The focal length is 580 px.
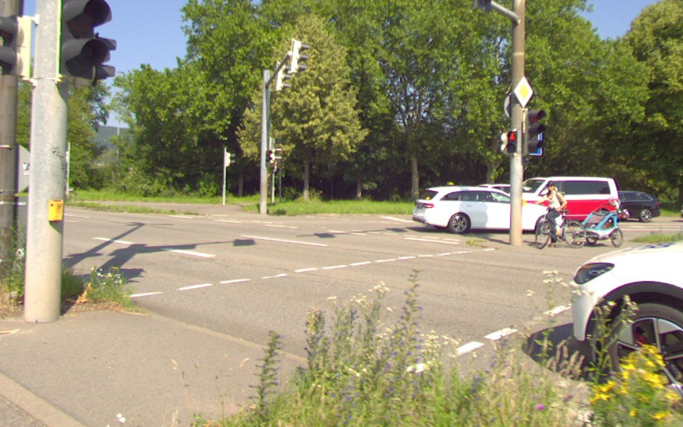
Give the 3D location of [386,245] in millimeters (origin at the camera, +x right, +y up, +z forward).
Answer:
(1162, -788, 15230)

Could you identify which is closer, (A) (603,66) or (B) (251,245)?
(B) (251,245)

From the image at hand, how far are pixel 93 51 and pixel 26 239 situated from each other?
10.3m

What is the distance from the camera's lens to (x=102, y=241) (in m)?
13.7

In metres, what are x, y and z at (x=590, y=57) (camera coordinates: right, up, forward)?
(16.39, 9.95, 37.69)

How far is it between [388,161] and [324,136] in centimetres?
1629

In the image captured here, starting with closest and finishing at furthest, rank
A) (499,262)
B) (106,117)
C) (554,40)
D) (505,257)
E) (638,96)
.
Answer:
1. (499,262)
2. (505,257)
3. (638,96)
4. (554,40)
5. (106,117)

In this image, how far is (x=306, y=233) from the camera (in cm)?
1874

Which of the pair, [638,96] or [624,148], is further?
[624,148]

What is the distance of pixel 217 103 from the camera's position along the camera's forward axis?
41.5 m

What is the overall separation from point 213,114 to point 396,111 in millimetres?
14460

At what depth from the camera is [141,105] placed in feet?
146

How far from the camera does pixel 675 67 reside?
35.3 metres

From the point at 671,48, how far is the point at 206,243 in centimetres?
3437

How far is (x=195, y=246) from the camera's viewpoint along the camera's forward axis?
525 inches

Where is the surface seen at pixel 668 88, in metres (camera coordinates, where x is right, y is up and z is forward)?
(20.72, 7.66, 36.56)

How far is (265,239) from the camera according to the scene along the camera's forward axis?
53.1ft

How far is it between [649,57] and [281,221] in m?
32.3

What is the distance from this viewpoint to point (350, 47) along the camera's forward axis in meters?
36.2

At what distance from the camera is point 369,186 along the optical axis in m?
43.9

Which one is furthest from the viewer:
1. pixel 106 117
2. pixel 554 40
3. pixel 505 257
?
pixel 106 117

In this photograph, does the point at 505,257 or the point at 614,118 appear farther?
the point at 614,118

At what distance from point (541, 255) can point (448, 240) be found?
3.27m
